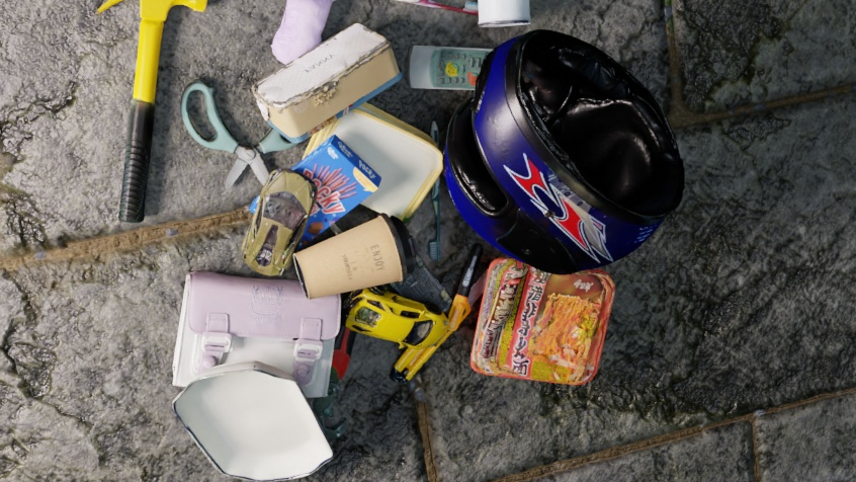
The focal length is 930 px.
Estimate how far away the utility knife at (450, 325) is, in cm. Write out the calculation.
Edges: (483, 273), (399, 380)
Real span across the view ≈ 18.6 cm
Span in pixels = sqrt((483 - 399)^2 + (380 - 273)^2) = 136 px
Distance = focal length * real span / span in pixels = 930 * 18.6 / 136 = 127.2 cm
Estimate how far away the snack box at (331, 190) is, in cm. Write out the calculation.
Edges: (297, 246), (381, 178)
Real span across the view ≈ 13.5 cm
Span in pixels = sqrt((381 - 297)^2 + (246 - 178)^2) = 108 px
Distance = focal length * real span / span in pixels = 930 * 13.5 / 108 = 116.2 cm
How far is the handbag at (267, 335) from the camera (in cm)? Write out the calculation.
Edges: (176, 335), (338, 334)
Real span across the view ≈ 20.8 cm
Span in pixels = sqrt((338 - 176)^2 + (335 - 334)^2) = 162 px
Distance = focal length * real span / span in pixels = 930 * 20.8 / 162 = 119.4 cm
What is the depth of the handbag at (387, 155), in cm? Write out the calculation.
Edges: (327, 122), (426, 196)
Real span across the view ≈ 16.0 cm
Span in pixels = sqrt((426 - 327)^2 + (196 - 122)^2) = 124 px
Distance = focal length * real span / span in pixels = 930 * 16.0 / 124 = 120.0 cm
